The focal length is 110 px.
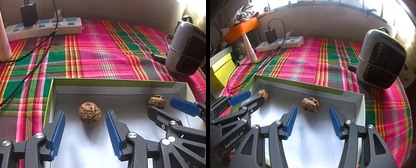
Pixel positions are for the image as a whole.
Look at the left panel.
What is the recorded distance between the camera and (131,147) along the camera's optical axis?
7.2 centimetres

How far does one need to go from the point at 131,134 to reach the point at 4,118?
16.8 cm

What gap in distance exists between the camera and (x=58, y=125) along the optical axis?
8.9 centimetres

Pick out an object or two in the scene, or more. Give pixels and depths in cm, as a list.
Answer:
- box (141, 85): 16.8 cm

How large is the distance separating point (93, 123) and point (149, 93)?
4.27 inches

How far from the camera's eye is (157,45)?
0.341 m

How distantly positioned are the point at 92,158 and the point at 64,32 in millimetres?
288

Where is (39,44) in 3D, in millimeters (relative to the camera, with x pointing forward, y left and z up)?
(227, 145, 93)

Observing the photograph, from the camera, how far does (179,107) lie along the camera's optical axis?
151mm

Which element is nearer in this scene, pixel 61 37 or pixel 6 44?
pixel 6 44

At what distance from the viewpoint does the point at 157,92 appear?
0.618ft

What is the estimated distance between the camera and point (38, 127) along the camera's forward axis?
12.5 cm

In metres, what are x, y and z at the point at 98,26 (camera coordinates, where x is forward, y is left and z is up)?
(0.345, 0.011, 0.189)

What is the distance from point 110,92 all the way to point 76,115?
2.32 inches

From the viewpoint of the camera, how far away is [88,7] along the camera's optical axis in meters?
0.375

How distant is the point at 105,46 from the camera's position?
0.268m

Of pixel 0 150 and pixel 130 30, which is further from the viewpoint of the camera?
pixel 130 30
